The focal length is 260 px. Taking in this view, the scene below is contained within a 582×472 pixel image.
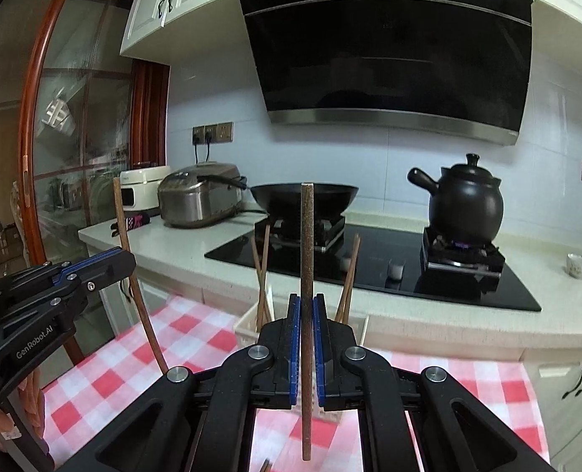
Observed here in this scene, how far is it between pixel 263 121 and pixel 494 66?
2.944 ft

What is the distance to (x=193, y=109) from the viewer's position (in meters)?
1.138

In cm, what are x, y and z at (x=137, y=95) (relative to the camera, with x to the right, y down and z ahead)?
(-86.8, -78.1, 109.0)

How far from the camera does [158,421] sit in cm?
4.7

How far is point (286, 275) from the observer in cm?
53.0

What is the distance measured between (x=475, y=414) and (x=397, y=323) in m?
0.372

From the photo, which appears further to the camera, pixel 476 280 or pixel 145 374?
pixel 476 280

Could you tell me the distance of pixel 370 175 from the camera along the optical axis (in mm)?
901

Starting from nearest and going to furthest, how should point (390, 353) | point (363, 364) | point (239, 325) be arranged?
point (363, 364) → point (239, 325) → point (390, 353)

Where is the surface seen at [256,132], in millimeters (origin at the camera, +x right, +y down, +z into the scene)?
(-153, -442, 1038)

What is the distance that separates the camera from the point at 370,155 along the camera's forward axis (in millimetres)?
882

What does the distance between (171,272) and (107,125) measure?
3.494 feet

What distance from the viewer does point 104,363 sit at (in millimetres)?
350

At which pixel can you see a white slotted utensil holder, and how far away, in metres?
[247, 325], 0.309 metres

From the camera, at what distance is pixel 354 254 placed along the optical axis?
12.14 inches

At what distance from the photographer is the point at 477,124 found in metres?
0.599

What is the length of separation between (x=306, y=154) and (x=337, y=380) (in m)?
0.983

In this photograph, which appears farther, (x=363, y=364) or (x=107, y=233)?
(x=107, y=233)
